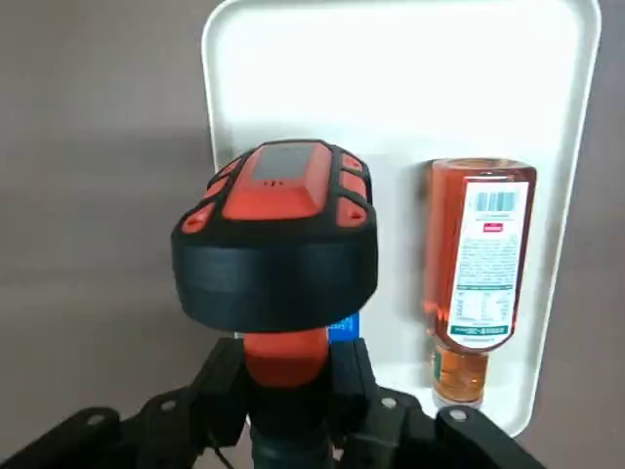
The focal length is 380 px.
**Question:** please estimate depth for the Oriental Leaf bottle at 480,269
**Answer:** 0.245 meters.

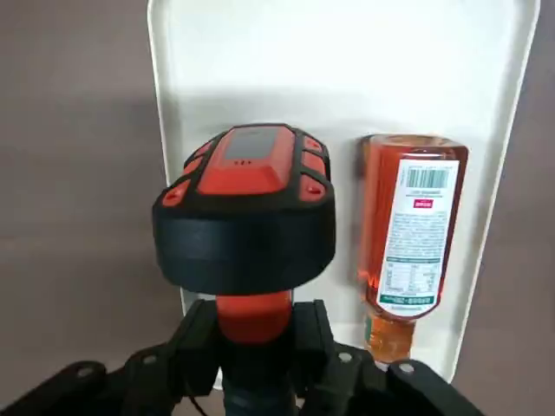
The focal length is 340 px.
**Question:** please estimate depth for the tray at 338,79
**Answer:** 0.249 meters.

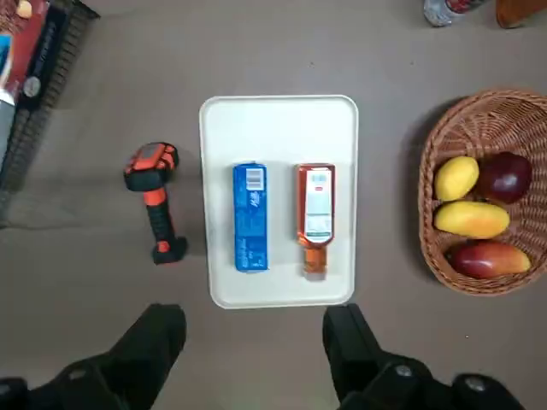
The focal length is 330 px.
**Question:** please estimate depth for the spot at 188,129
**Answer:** 0.554 meters.

